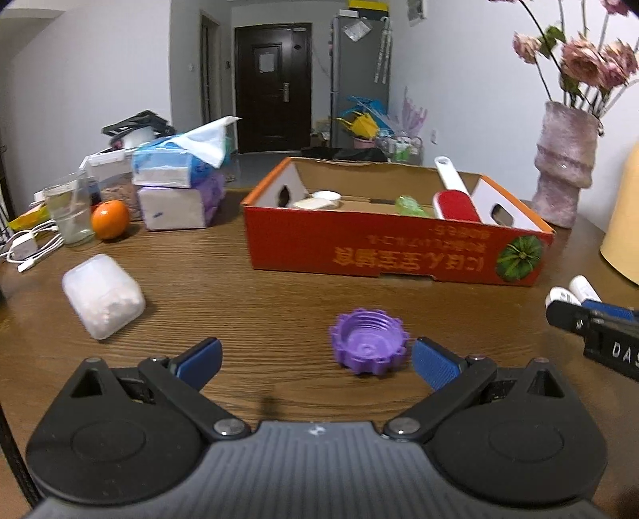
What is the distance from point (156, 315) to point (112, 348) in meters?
0.05

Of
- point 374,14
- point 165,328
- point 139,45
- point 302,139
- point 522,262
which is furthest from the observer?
point 302,139

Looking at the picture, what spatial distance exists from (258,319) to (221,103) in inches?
162.02

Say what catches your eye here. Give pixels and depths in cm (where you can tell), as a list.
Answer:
- purple ridged cap (370, 346): 21.2 cm
- glass (72, 212)
- charger cable (28, 248)
- red lint brush (455, 200): 34.9 cm
- white plastic case (103, 302): 21.0 cm
- box (395, 252): 27.9 cm

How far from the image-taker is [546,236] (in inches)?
9.68

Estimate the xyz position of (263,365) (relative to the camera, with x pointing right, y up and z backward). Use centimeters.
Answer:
(-4.0, -7.1, -20.6)

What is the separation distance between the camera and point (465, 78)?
1161 mm

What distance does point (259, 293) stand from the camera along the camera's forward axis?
0.28m

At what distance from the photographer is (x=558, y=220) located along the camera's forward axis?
44.3 cm

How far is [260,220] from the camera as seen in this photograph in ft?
0.90

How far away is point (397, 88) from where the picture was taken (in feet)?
7.35

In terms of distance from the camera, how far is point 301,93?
3975mm

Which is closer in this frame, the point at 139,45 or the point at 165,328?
the point at 165,328

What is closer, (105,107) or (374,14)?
(105,107)

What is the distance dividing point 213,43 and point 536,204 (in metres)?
4.13

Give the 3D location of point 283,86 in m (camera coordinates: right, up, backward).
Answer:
(-0.526, 2.704, -3.894)

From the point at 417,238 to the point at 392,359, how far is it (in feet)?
0.41

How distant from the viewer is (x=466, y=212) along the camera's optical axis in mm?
330
